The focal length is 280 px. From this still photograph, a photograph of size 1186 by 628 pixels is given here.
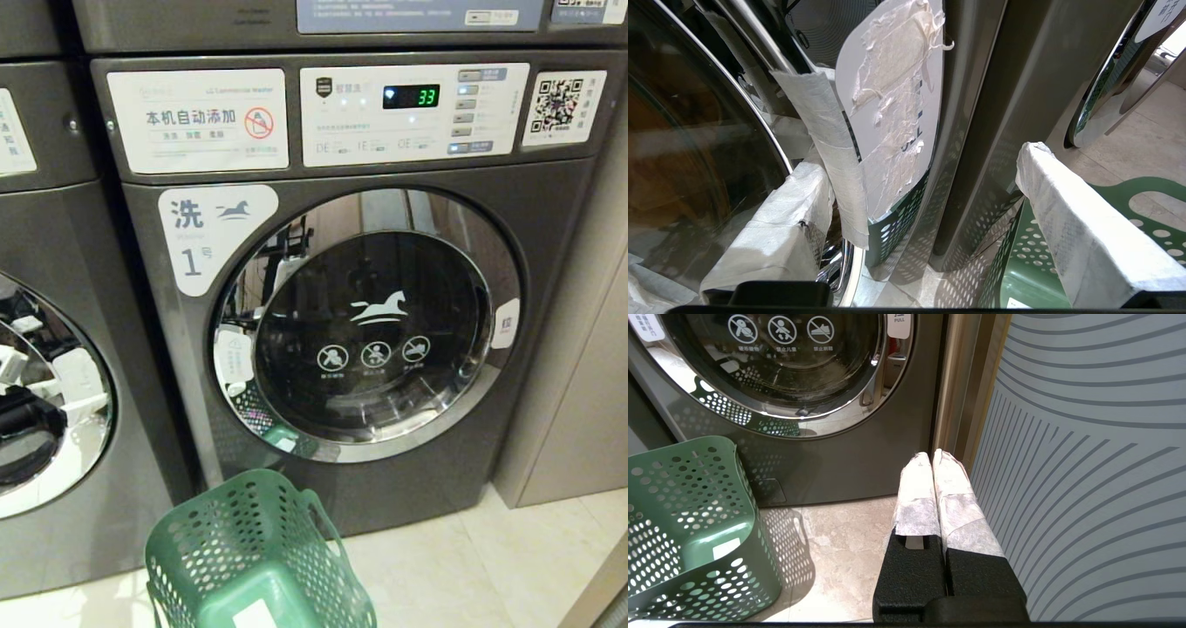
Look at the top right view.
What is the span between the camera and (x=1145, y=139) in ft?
3.015

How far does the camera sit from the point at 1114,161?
0.855 m

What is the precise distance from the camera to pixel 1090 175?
81.6 centimetres
